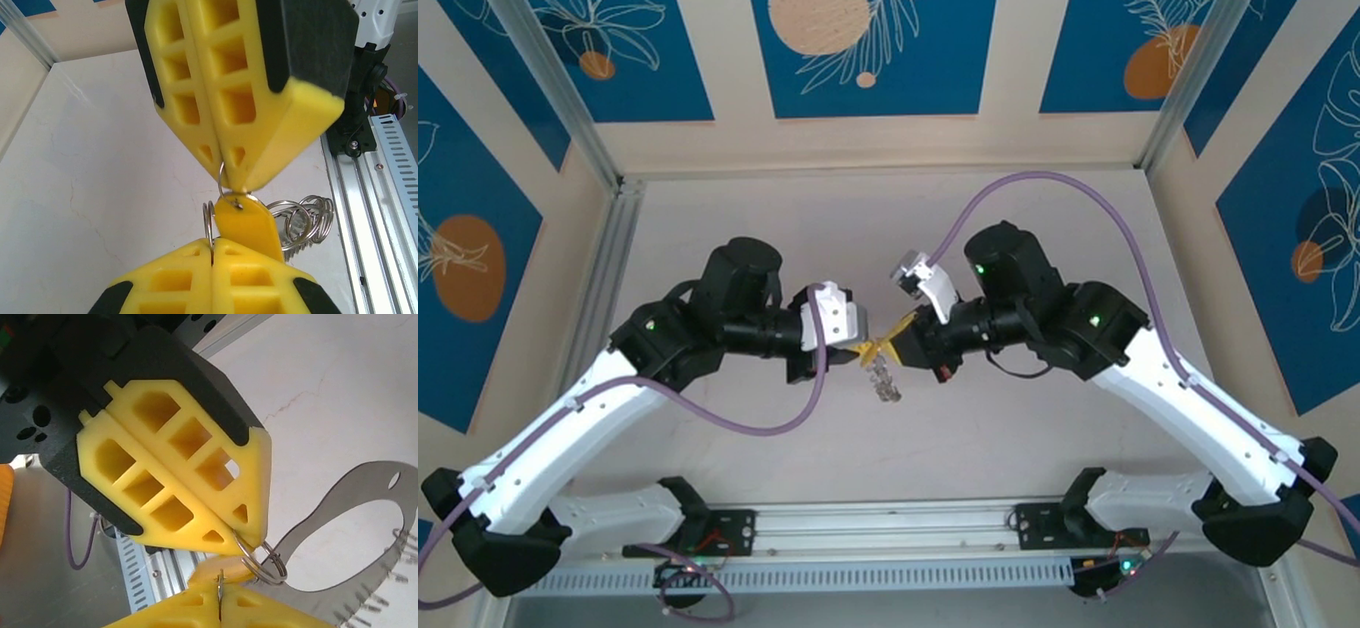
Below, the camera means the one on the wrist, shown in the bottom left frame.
The spot at pixel (279, 538) vs the spot at pixel (177, 426): is the first one farther from the camera? (Y/N)
Y
Depth estimate for the spot at pixel (145, 623), please. Use m. A rough figure will do.
0.07 meters
So is the spot at pixel (336, 330) further from the camera than 1 meter, would you say? (Y/N)
N
I'd like the distance from the camera to the spot at pixel (89, 597). Use m. A rough figure will do.
0.51 meters
Distance of the spot at pixel (353, 444) from the lens? Use m. A rough figure will do.
0.44 meters
How far does the camera sit from the spot at pixel (288, 487)? Use m. A rough figure will do.
0.46 meters
